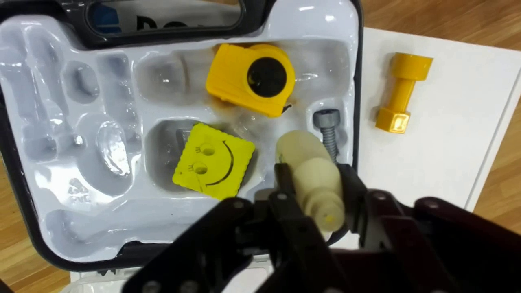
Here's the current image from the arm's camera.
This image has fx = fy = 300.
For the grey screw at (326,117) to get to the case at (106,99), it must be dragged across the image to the left.
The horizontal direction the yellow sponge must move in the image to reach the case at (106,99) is left.
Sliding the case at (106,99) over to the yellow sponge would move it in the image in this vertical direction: down.
